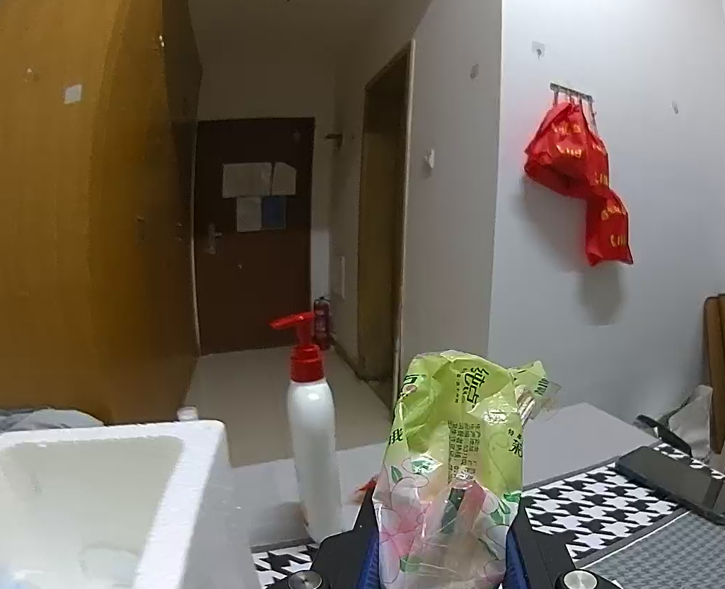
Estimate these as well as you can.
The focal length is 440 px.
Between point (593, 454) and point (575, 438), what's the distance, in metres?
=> Roughly 0.05 m in a straight line.
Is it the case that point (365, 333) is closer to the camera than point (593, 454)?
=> No.
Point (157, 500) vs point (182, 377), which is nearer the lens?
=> Point (157, 500), by the look of it.
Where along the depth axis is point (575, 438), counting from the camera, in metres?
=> 0.51 m.
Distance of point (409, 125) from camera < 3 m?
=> Yes.
